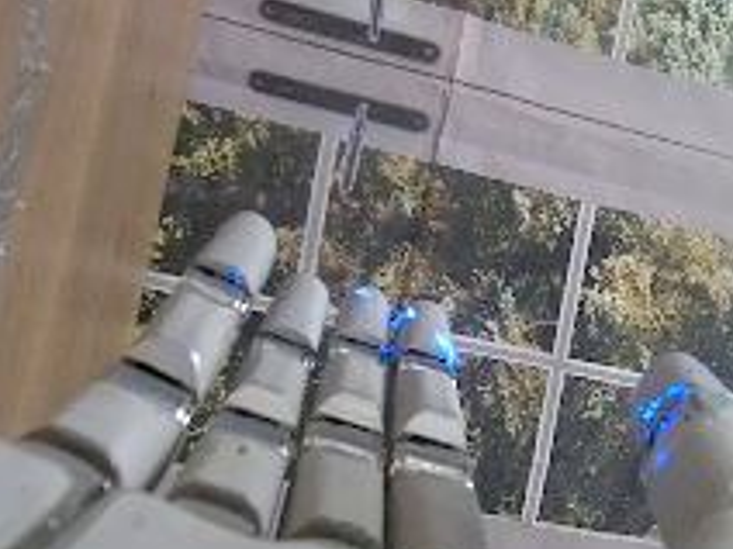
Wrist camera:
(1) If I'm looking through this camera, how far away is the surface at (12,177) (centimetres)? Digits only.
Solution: 29
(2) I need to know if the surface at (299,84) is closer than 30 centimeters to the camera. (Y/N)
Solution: N
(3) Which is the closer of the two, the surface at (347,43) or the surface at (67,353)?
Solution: surface at (67,353)
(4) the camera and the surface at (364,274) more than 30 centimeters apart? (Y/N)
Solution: Y
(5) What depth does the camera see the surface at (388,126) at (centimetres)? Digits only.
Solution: 56
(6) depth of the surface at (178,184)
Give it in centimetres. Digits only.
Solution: 55
